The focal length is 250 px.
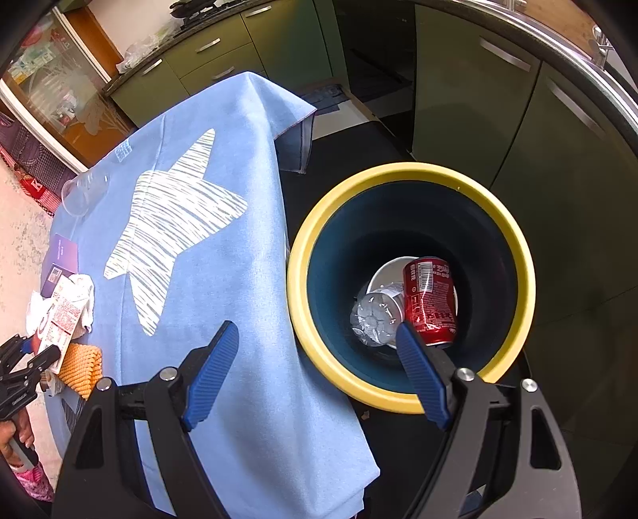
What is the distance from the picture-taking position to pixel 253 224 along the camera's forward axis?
0.18 meters

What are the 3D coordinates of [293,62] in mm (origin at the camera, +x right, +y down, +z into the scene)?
(-136, -1182, 1094)

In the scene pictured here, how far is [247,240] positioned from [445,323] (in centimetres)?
22.7

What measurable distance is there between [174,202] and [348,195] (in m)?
0.18

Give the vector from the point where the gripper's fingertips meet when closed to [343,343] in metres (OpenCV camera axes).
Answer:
(0.027, 0.050, 0.120)

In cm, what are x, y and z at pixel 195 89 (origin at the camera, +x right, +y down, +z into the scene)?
(-70.2, -99.9, 103.1)

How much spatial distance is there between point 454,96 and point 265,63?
1127mm

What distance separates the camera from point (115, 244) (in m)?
0.23

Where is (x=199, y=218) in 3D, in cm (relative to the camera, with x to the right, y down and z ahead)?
(-10.6, -3.9, 20.0)

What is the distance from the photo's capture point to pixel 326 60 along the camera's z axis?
113.0 centimetres

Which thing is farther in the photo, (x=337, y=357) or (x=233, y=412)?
(x=337, y=357)

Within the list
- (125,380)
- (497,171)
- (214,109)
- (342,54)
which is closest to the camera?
(125,380)

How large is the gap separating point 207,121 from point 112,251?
20.2cm

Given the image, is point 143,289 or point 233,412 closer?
point 233,412

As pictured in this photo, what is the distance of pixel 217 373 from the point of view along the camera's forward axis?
0.288 ft

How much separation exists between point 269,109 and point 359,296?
0.30 meters

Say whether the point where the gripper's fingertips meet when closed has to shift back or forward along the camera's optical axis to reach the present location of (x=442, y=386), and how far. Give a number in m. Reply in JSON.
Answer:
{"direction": "back", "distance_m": 0.063}

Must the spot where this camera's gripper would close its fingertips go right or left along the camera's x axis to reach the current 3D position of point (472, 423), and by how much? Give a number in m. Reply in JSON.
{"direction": "right", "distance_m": 0.042}

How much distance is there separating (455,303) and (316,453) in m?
0.25

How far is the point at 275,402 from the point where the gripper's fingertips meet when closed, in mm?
58

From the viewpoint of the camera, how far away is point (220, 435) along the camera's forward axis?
0.429 feet

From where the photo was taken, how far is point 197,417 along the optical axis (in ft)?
0.20

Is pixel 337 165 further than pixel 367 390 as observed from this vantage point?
Yes

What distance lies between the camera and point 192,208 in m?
0.21

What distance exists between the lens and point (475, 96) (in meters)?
0.39

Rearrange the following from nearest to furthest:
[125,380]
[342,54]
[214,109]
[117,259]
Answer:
1. [125,380]
2. [117,259]
3. [214,109]
4. [342,54]

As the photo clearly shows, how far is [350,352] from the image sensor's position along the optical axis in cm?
24.4
